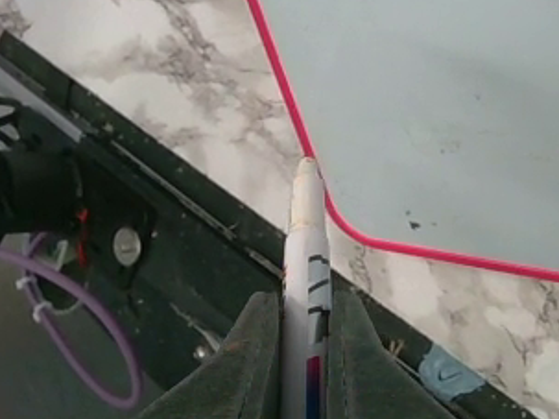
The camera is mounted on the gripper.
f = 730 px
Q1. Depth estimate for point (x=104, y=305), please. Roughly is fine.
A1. About 570 mm.

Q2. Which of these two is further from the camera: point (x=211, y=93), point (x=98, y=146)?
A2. Point (x=98, y=146).

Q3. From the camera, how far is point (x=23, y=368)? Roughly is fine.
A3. About 656 mm.

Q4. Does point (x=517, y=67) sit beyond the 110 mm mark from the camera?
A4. Yes.

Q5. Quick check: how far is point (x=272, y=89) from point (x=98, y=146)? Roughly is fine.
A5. About 185 mm.

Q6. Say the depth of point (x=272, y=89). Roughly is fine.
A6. About 447 mm.

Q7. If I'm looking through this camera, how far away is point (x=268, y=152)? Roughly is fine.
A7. About 451 mm.

